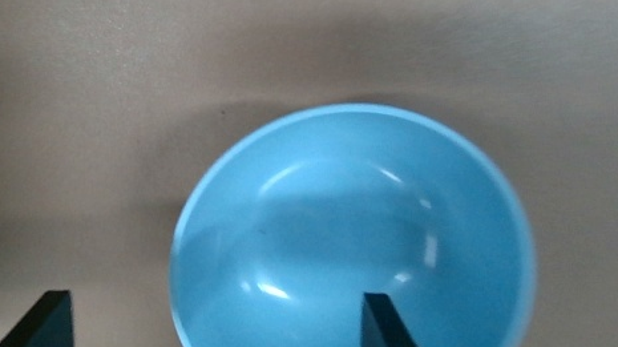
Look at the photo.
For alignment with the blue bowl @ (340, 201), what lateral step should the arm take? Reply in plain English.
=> 5.1cm to the right.
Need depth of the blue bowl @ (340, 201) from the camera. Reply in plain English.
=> I'd estimate 22.6cm.
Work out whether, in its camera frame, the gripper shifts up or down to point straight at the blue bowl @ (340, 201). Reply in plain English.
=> Up, in the camera frame.
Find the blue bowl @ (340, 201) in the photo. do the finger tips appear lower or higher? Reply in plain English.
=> In the photo, the finger tips appear lower than the blue bowl @ (340, 201).
